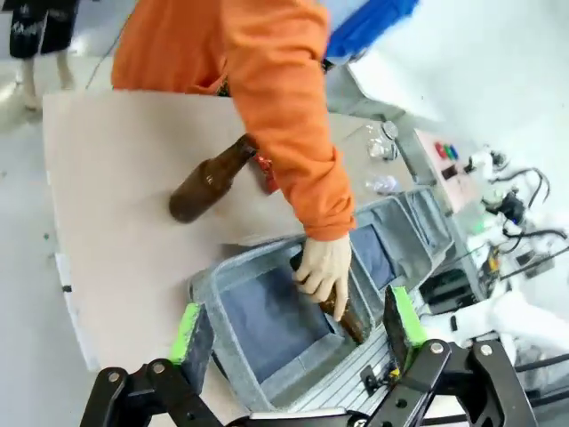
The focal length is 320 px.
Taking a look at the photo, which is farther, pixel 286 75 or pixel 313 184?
pixel 313 184

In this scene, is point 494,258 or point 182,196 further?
point 494,258

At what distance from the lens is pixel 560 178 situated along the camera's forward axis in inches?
94.64

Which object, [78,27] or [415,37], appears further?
[415,37]

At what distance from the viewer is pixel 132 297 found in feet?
1.276

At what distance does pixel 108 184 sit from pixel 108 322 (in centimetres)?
19.8

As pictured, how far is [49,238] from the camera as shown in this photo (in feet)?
3.143

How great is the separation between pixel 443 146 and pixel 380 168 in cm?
157.1

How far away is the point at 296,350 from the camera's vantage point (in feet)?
1.728

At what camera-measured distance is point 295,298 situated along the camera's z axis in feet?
1.884

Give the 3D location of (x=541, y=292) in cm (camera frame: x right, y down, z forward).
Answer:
(281.6, 80.7, 266.1)

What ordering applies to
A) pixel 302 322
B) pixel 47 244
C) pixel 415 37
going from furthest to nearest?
pixel 415 37 → pixel 47 244 → pixel 302 322

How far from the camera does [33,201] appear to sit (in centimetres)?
95.7

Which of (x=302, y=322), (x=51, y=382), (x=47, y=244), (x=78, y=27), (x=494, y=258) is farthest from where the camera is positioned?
(x=494, y=258)

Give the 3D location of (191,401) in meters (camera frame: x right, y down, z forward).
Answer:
(-0.027, 0.053, 0.081)

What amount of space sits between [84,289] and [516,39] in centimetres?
401.1

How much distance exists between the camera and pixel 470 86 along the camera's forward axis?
2.965 m

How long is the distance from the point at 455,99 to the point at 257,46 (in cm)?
358.5

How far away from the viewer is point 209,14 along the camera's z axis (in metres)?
0.493

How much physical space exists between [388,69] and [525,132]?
2023 mm

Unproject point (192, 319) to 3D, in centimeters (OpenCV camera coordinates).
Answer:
(-3.7, 4.1, 12.2)

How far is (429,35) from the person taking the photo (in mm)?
2563

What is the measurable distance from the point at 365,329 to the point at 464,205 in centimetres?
191.2
